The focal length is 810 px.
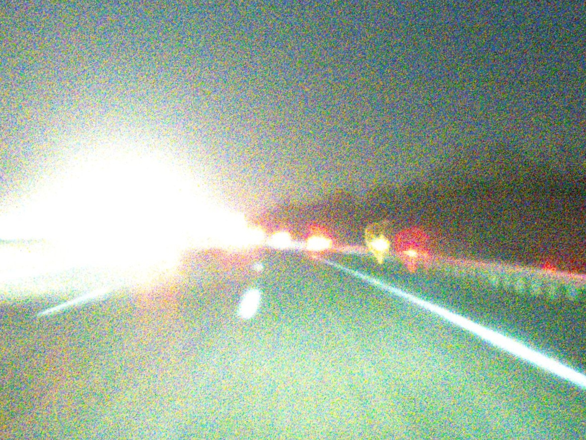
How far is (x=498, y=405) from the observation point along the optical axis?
286 inches

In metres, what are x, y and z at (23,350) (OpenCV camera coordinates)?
(-3.43, 1.59, 10.51)

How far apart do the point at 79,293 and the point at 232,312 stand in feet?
16.0

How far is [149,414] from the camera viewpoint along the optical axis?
689 cm

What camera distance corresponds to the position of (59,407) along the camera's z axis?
282 inches

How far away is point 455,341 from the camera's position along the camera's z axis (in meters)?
11.5

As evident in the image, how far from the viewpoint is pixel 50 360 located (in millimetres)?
9570

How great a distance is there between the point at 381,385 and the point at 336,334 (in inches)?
157

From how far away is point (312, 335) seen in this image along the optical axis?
1219 cm

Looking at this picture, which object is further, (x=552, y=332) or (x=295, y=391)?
(x=552, y=332)

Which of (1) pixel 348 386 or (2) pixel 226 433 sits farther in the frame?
(1) pixel 348 386

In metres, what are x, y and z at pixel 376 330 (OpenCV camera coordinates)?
(1.32, 1.67, 12.82)

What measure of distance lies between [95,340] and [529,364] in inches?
233

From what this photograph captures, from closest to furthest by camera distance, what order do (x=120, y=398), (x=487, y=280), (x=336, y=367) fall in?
(x=120, y=398), (x=336, y=367), (x=487, y=280)

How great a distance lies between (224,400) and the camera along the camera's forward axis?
294 inches

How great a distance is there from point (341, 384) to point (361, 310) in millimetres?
7844

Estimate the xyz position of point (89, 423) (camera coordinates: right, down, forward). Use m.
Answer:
(-1.64, 1.56, 6.61)

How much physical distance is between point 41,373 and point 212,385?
1.93 m

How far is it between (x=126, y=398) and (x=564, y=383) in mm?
4448

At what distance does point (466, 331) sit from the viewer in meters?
12.6

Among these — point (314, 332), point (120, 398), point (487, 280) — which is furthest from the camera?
point (487, 280)

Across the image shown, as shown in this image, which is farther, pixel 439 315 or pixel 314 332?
pixel 439 315

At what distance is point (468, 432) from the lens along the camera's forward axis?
626cm
